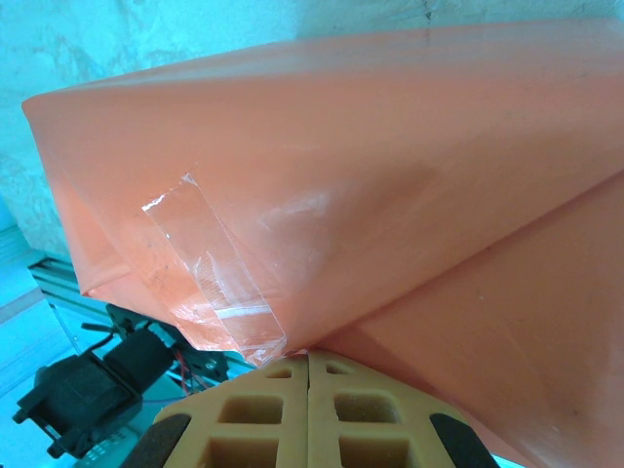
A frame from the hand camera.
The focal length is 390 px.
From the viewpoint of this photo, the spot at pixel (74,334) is 68.0 cm away.
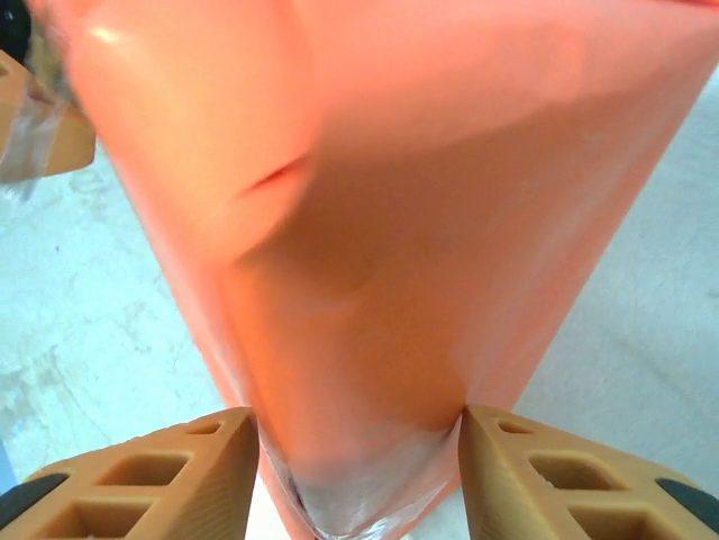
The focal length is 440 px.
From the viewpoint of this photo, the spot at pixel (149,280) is 26.5 cm away.
